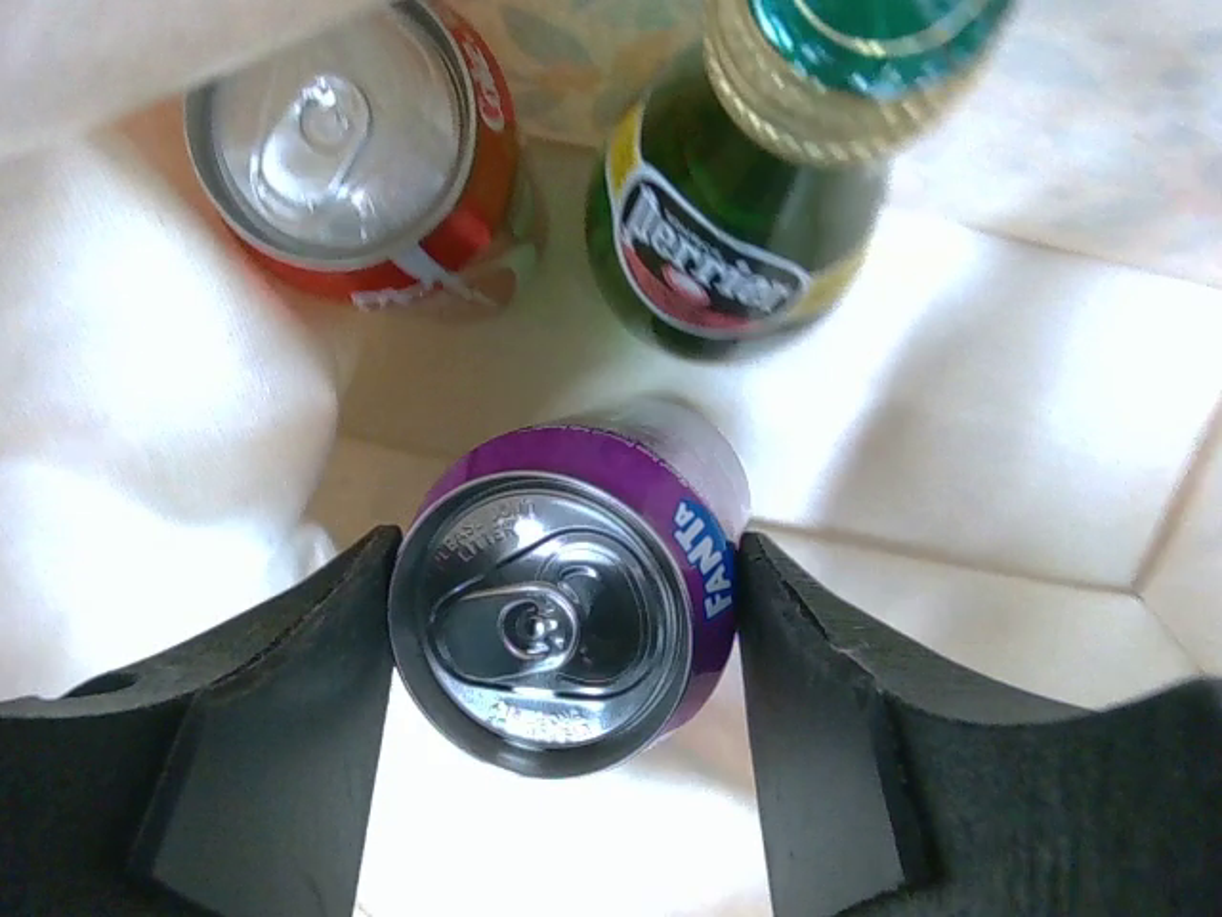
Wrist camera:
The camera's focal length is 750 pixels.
Question: Can I get the width of the can @ x=562, y=587 in inches?
Answer: 2.4

Question: Compute the norm of the vector from the can @ x=562, y=587 to the bottle @ x=676, y=211. Report lengths in inches.
Answer: 2.5

